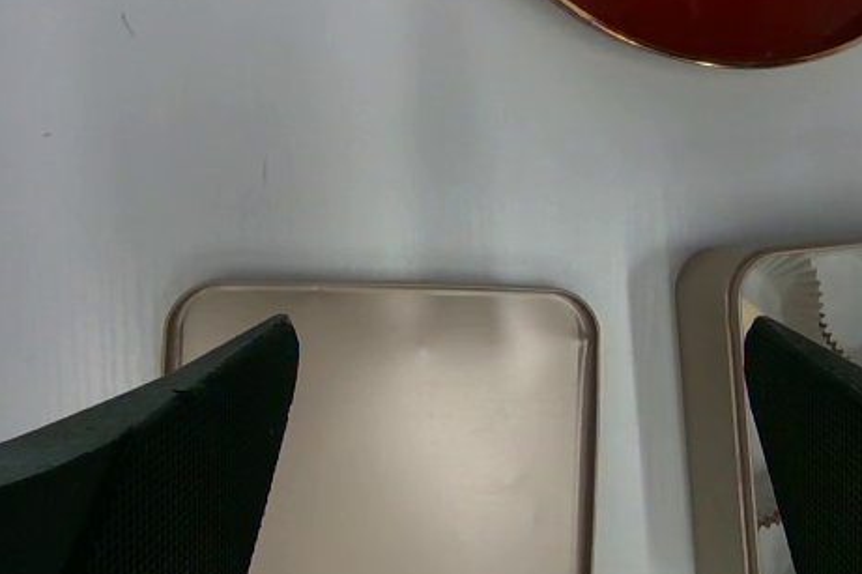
| approach-axis distance from the jaw tips to the tin lid located at column 406, row 488 | 4 centimetres |
| approach-axis distance from the jaw tips to the square tin located at column 713, row 414 | 7 centimetres |
| side shift to align with the square tin located at column 713, row 414 | Right by 8 centimetres |
| L/R of the tin lid located at column 406, row 488 w.r.t. gripper | Left |
